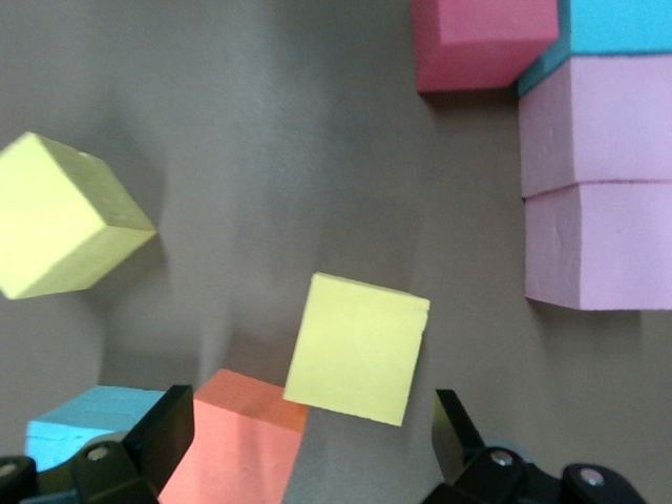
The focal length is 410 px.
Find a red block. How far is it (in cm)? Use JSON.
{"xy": [475, 44], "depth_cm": 20.7}
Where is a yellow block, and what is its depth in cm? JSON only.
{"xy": [360, 335], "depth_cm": 20.0}
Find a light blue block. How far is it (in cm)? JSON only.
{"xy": [106, 410], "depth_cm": 22.1}
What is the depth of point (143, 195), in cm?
25.8
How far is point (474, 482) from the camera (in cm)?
9.4
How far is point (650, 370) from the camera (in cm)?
26.0
